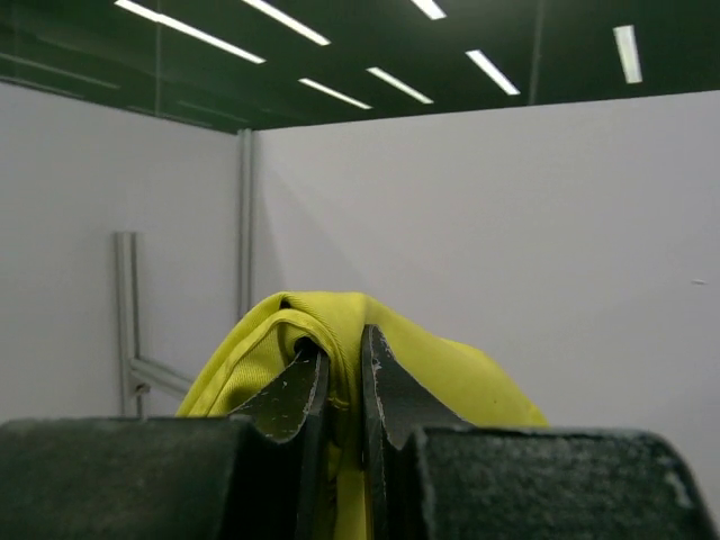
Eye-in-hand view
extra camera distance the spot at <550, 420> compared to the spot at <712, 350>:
120 millimeters.
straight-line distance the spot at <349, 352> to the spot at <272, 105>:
3064 millimeters.
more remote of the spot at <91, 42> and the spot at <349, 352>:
The spot at <91, 42>.
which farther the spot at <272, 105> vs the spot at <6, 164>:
The spot at <272, 105>.
